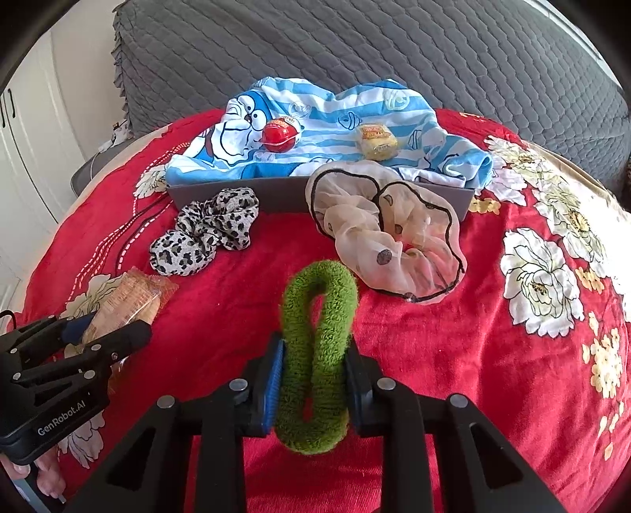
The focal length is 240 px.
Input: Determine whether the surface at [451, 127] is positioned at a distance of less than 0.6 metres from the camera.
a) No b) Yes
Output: b)
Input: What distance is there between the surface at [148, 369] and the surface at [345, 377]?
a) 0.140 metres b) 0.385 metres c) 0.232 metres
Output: a)
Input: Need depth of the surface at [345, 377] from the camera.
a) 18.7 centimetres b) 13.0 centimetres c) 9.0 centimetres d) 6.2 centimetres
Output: c)
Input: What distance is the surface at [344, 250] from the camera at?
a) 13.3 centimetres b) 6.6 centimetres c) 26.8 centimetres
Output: a)
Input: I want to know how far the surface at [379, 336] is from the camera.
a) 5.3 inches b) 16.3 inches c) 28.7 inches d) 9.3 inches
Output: a)
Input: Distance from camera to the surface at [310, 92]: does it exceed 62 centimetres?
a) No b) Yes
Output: a)
